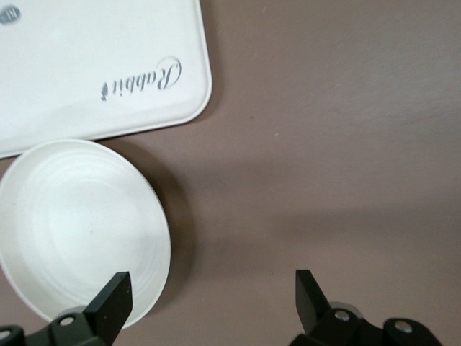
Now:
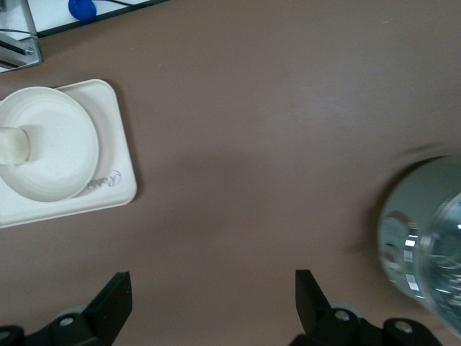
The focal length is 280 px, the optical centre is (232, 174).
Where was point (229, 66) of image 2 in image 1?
out of view
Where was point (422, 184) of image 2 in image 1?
out of view
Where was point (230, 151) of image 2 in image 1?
[420, 13]
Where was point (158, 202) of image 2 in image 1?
[250, 124]
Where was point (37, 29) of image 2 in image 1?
out of view
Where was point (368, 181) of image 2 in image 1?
out of view
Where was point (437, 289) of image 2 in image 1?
out of view
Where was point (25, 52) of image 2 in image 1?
out of view
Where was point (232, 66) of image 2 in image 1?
out of view
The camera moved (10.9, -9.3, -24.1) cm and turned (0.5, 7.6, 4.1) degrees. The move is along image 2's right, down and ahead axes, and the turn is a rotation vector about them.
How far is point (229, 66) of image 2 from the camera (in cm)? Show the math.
Same point in image 1: out of view, so can't triangulate
Depth ≈ 45.6 cm
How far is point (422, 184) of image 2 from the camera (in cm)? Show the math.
Same point in image 1: out of view, so can't triangulate
Depth ≈ 40.1 cm
